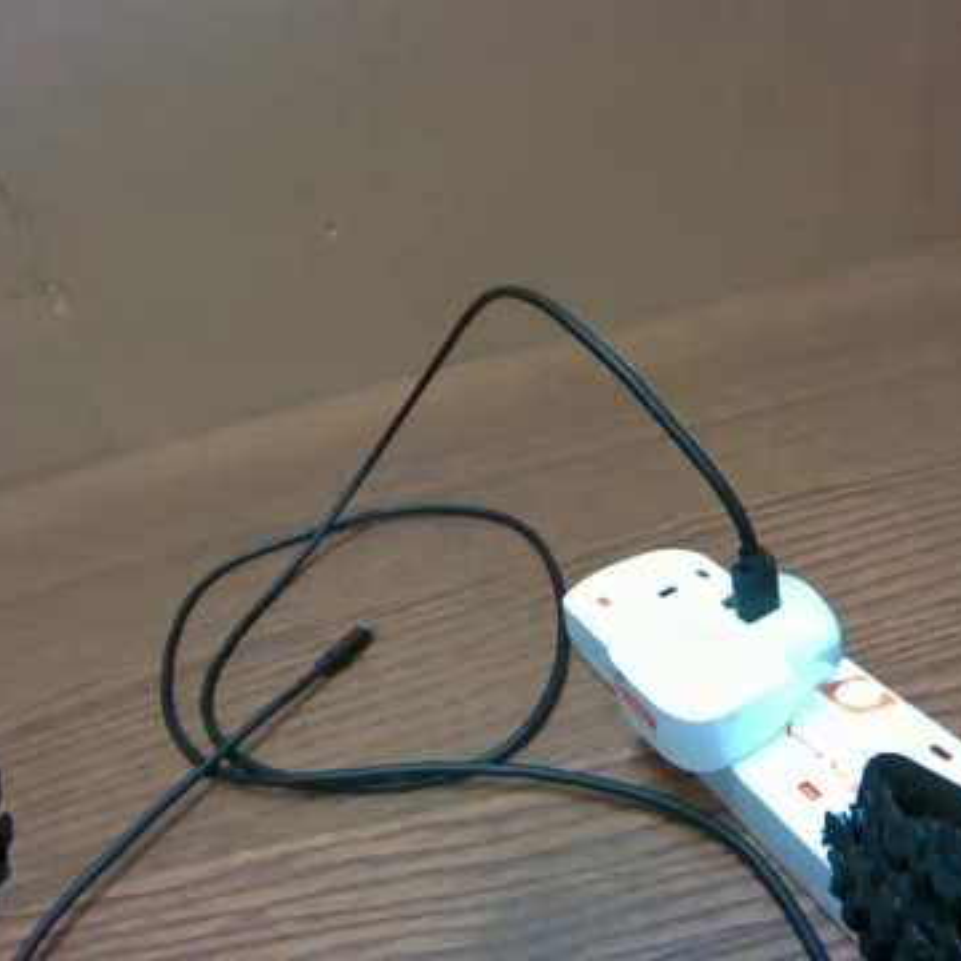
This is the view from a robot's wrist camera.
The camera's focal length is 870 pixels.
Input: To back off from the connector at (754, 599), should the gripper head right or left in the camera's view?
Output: Left.
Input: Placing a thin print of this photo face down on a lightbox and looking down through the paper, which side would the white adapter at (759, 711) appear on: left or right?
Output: Left.
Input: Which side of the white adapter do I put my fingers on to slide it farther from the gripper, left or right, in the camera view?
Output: Left.
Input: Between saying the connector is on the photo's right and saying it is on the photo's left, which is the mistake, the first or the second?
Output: The second.
